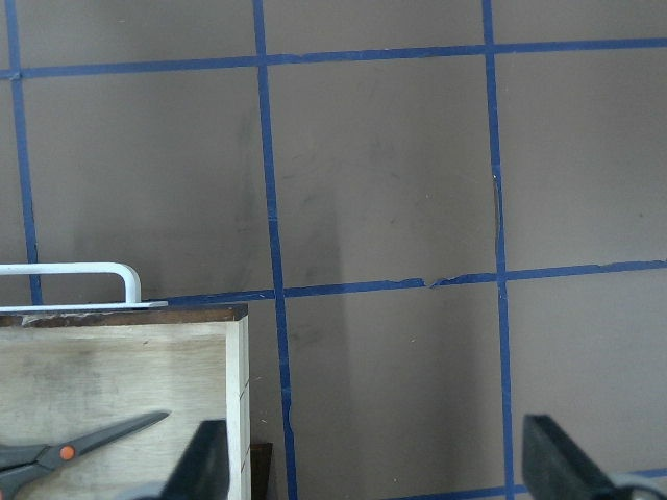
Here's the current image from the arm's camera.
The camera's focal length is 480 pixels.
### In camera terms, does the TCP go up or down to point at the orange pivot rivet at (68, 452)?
down

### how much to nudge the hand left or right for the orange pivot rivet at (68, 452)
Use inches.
left 8.7 inches

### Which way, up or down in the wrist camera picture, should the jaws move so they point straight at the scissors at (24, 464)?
down

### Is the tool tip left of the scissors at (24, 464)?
no

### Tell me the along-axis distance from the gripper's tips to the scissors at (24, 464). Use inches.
7.9 inches

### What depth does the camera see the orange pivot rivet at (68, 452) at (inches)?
14.6 inches

